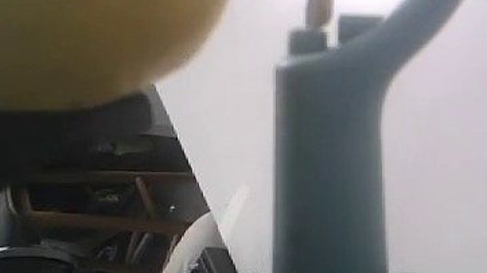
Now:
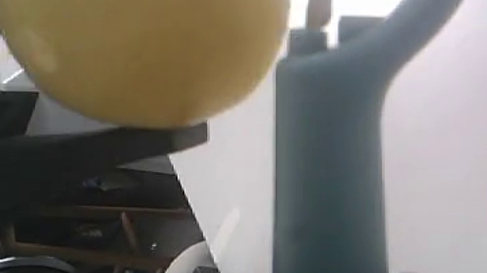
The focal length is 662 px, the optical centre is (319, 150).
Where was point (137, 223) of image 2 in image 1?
[153, 188]
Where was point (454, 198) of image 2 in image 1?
out of view
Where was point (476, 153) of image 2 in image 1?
out of view
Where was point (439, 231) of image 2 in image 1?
[471, 219]
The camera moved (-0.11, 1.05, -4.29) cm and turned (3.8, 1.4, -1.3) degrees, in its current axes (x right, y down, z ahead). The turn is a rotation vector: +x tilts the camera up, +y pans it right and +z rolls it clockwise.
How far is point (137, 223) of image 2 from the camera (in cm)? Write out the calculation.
Match in image 1: (153, 188)
Lens distortion: small
Without the rotation = (153, 188) rotated by (-3.8, -1.4, 1.3) degrees = (133, 229)
Shift in y = 229 - 223 = 6 px, too small to triangulate
Estimated depth ~ 209.4 cm
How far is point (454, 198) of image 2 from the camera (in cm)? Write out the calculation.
Match in image 1: out of view, so can't triangulate
Estimated depth ~ 34.2 cm
